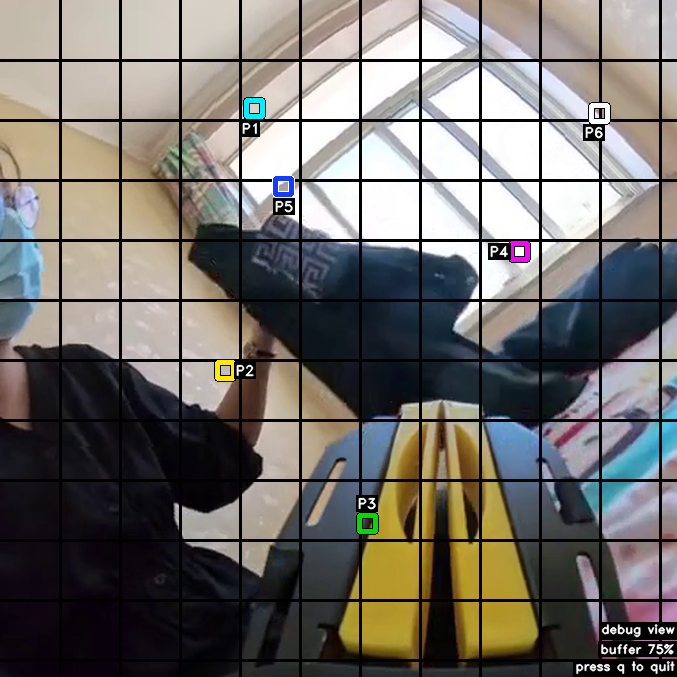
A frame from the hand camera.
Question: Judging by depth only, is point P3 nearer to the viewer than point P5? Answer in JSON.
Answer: {"answer": true}

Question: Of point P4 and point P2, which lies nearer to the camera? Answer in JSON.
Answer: {"answer": "point P2"}

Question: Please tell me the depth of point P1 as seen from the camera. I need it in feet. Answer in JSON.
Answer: {"answer_ft": 8.0}

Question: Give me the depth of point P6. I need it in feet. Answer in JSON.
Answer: {"answer_ft": 5.0}

